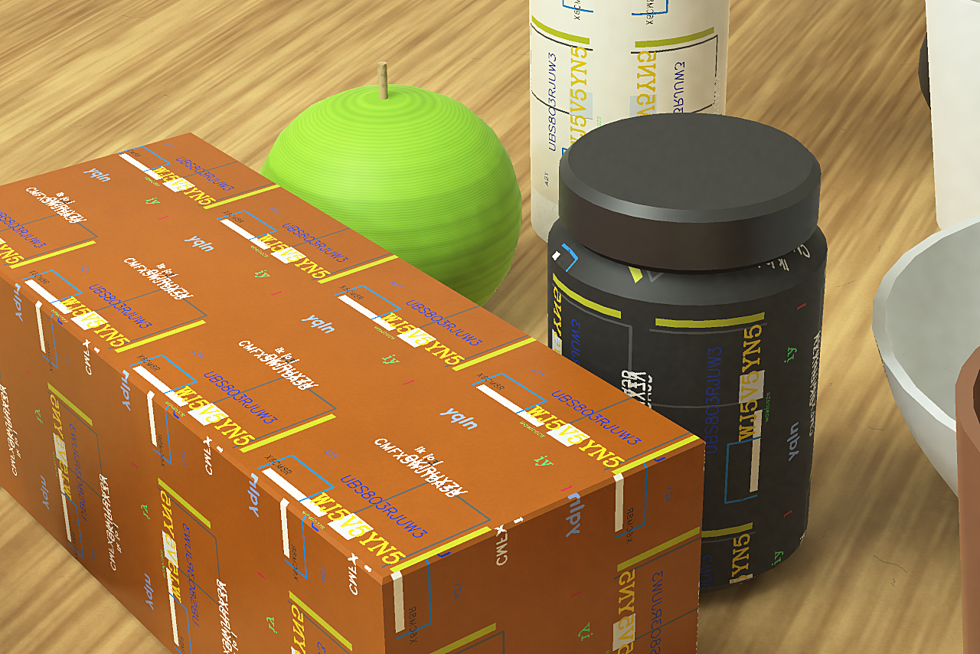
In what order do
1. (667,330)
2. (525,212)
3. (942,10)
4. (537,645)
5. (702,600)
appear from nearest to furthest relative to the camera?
(537,645), (667,330), (702,600), (942,10), (525,212)

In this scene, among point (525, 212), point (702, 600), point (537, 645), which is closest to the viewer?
point (537, 645)

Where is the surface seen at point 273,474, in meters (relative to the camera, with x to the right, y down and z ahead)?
(-0.041, 0.028, 0.384)

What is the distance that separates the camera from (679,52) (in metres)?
0.59

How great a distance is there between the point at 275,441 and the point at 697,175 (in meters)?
0.11

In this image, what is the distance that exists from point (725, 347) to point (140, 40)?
0.43 m

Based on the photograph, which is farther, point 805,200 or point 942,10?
point 942,10

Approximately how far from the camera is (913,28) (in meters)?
0.80

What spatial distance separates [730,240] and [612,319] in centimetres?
3.1

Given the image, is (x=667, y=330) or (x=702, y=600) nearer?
(x=667, y=330)

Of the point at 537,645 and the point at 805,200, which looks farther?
the point at 805,200

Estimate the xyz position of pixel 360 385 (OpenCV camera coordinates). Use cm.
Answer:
(-2.7, 1.2, 41.4)

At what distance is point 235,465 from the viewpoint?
15.28 inches

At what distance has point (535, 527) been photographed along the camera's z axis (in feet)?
1.22

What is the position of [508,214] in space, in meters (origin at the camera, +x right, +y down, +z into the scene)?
(0.005, -0.031, 0.552)

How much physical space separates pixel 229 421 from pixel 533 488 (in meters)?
0.07

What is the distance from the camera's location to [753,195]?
0.42 m

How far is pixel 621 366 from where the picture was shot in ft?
1.42

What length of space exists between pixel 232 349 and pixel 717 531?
11.5cm

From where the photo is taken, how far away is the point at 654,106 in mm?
593

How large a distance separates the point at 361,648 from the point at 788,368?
0.12 m

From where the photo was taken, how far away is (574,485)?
14.92 inches

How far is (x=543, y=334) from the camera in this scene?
0.58 meters
